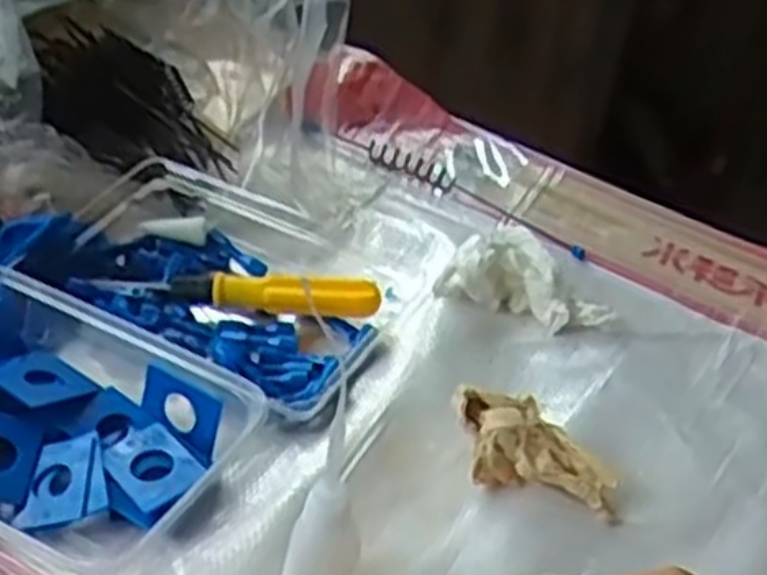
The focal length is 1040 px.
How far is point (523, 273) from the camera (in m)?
0.52
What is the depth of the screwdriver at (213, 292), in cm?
50.4
